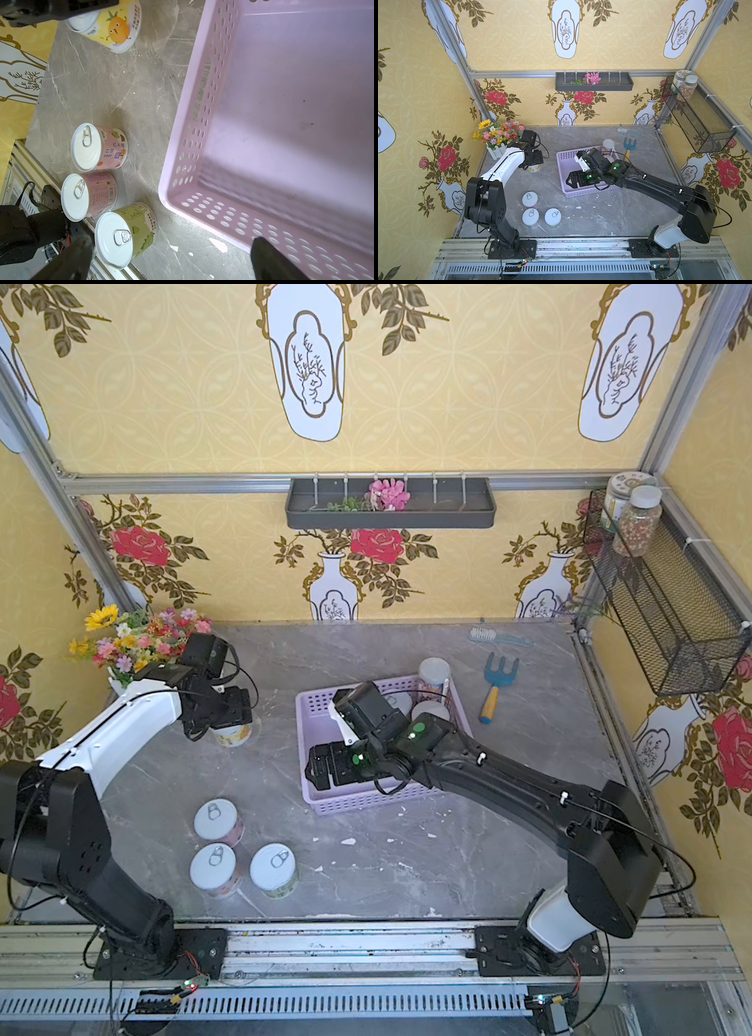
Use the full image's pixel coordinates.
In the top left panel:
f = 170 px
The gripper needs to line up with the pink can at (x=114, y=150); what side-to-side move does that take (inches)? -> My estimate is 3.6 inches to the left.
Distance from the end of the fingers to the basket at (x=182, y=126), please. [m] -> I estimate 0.115 metres.
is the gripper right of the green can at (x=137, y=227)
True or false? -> true
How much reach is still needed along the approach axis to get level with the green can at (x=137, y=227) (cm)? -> It's 11.0 centimetres.
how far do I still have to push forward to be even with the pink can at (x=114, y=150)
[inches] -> Approx. 7.6 inches.
